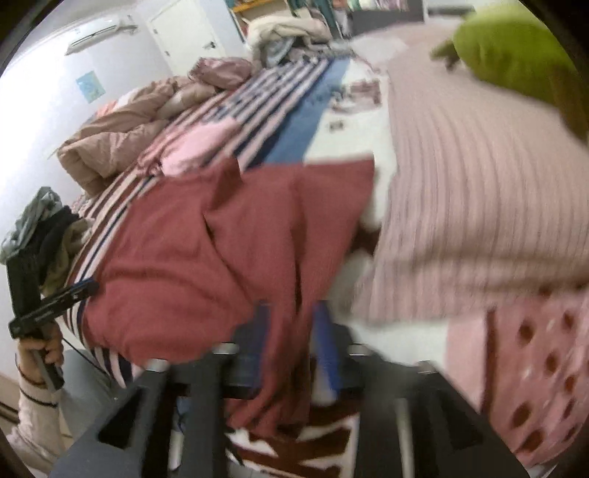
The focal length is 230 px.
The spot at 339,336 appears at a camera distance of 3 in.
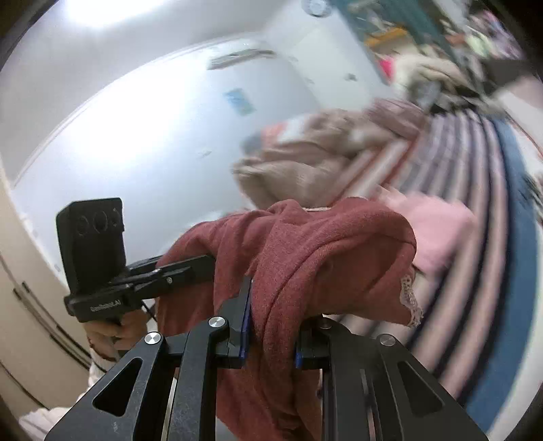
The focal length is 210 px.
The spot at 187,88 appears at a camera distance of 81 in.
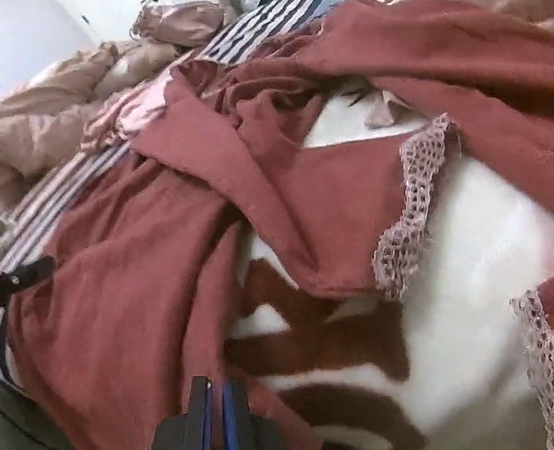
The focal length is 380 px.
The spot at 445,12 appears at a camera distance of 7 in.
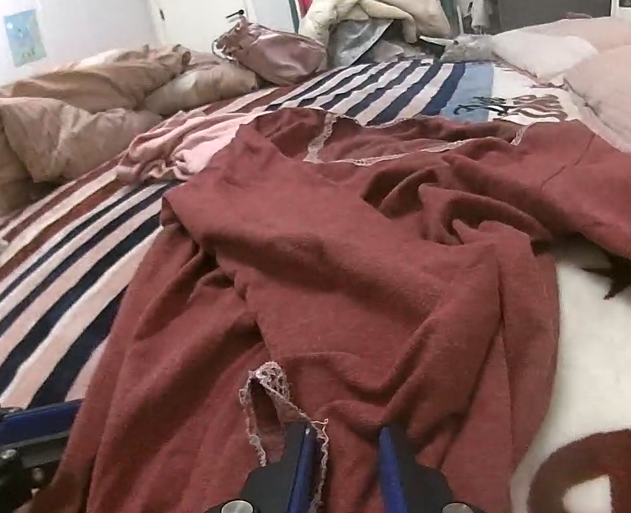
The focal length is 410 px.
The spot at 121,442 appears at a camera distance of 5 in.
